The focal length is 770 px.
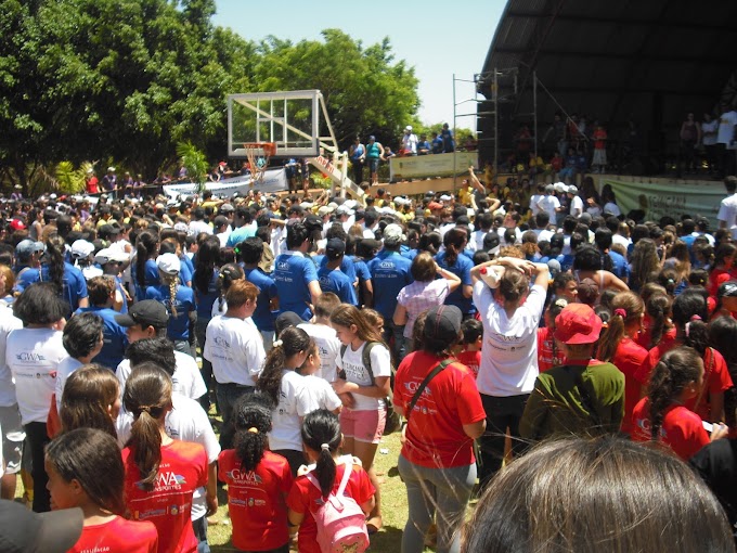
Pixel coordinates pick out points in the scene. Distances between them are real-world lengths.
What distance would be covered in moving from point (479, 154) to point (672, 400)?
61.9 feet

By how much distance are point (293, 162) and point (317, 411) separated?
21149 mm

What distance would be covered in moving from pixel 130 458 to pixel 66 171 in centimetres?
2937

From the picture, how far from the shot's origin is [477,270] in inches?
197

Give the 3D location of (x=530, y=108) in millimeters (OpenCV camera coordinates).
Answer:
(4693, -4850, 22266)

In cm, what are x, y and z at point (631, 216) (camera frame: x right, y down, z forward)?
(471, -108, 1378)

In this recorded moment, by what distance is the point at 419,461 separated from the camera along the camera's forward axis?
13.8 feet

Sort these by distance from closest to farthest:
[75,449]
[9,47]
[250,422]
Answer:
[75,449] → [250,422] → [9,47]

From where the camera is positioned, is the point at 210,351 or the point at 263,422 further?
the point at 210,351

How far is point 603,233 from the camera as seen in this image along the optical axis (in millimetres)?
7535

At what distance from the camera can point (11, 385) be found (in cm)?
530

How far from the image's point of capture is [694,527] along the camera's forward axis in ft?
3.43

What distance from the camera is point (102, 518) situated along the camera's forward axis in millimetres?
2822

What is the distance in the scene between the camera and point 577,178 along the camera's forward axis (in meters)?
19.3

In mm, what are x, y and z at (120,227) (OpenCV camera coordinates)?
(-3363, -670, 10438)

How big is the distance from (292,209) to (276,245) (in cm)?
93

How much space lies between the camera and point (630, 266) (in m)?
7.99

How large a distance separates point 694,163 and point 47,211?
583 inches

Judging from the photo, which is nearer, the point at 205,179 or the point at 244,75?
the point at 205,179

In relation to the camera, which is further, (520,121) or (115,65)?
(115,65)

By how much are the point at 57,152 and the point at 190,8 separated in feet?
24.5

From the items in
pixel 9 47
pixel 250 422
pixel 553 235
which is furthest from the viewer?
pixel 9 47

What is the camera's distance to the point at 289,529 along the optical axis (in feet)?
15.1
